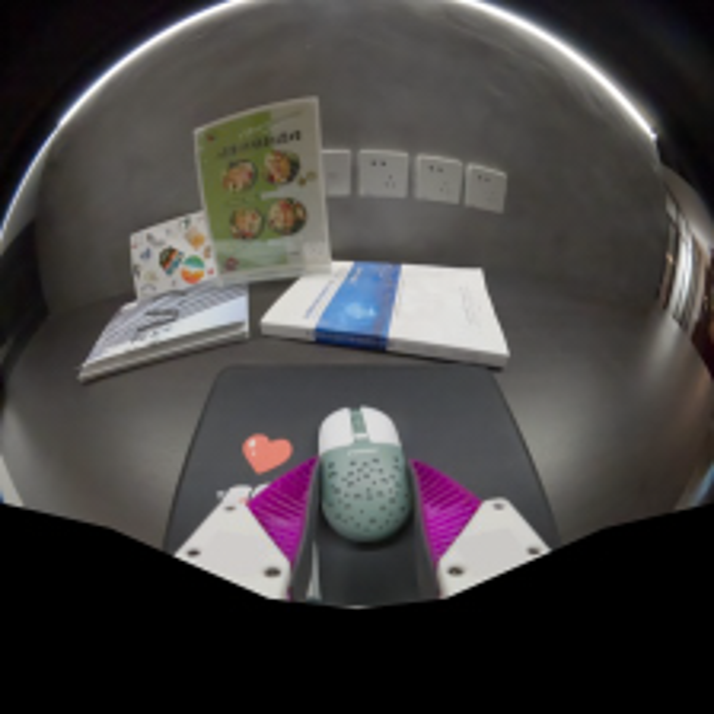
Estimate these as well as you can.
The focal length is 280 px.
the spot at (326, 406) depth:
24.9 cm
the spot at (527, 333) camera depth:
36.8 cm
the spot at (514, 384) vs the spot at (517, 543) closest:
the spot at (517, 543)
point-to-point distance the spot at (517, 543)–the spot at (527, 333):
38.1 cm
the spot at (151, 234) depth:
40.1 cm
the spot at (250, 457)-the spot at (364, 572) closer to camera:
the spot at (364, 572)
